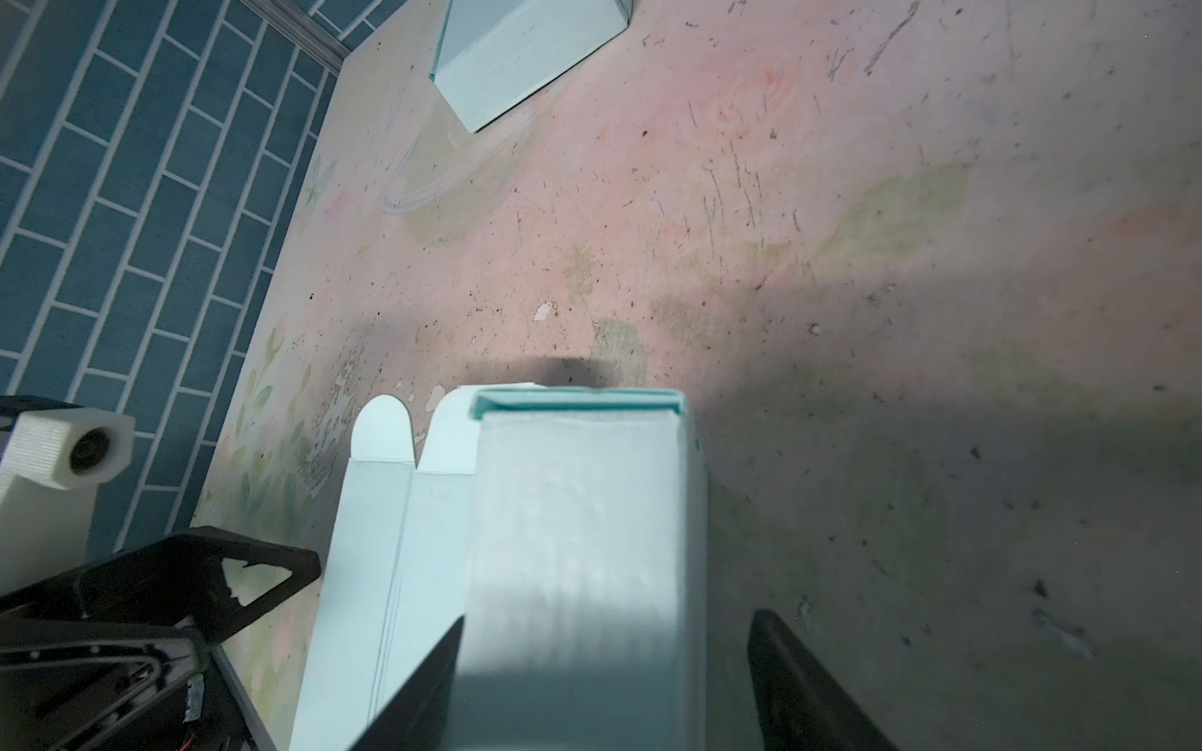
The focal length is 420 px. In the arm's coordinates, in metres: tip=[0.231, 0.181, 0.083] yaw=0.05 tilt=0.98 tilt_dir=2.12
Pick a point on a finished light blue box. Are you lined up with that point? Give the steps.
Finished light blue box: at (511, 42)
Spot straight below the gripper: (606, 635)
Gap right in the image: about -0.097 m
Gap up in the image: about 0.314 m
Image right, in the arm's axes = (cos(yaw), sin(yaw)) = (cos(0.05), sin(0.05)) = (0.999, 0.050)
Image up, in the arm's axes = (-sin(yaw), cos(yaw)) = (-0.050, 0.999)
Move = gap right * image right + gap up * image up = -0.097 * (0.999, 0.050) + 0.314 * (-0.050, 0.999) = (-0.113, 0.309) m
Goal = tip + move = (0.231, 0.181) + (-0.113, 0.309) = (0.118, 0.490) m
Distance to move = sqrt((-0.113)^2 + 0.309^2) = 0.329 m
Lined up (within 0.02 m)? 0.329 >= 0.02, so no
